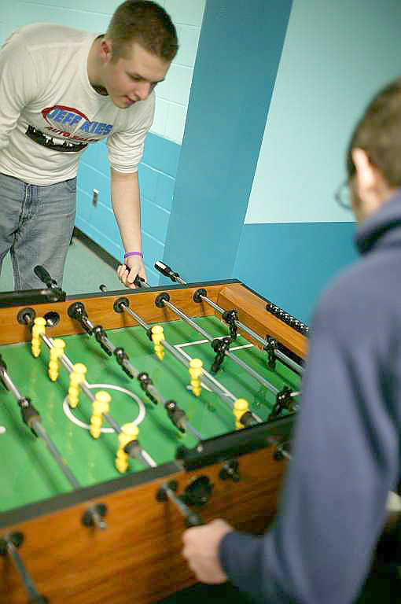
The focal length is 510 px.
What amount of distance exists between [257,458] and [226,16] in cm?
241

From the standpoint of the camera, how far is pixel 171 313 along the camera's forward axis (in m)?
1.81

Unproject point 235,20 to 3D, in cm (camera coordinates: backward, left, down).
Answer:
(-266, -18, -145)

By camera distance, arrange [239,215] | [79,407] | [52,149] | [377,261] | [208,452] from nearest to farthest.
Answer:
[377,261] < [208,452] < [79,407] < [52,149] < [239,215]

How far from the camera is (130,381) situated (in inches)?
57.3

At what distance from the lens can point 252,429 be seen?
1143mm

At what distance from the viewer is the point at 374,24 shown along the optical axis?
2.93m

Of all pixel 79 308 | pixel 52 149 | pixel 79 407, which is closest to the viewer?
pixel 79 407

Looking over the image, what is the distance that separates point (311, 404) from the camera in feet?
2.15

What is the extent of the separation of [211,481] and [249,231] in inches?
78.5

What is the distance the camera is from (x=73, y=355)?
1502 millimetres

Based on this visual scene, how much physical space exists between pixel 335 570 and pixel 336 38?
2.78m

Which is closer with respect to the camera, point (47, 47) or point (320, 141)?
point (47, 47)

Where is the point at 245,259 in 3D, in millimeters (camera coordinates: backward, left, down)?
(-2994, -263, -245)

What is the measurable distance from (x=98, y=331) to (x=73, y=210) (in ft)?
3.05

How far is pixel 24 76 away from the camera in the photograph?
5.42 ft

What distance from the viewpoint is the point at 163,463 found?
108 centimetres

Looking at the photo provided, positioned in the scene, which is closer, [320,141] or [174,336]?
[174,336]

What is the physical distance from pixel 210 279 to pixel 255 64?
3.91ft

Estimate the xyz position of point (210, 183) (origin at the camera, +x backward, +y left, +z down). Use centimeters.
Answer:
(-298, -6, -69)

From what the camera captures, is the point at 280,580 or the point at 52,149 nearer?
the point at 280,580

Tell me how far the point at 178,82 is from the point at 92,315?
2367 millimetres

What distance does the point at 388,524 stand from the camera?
1.17 m
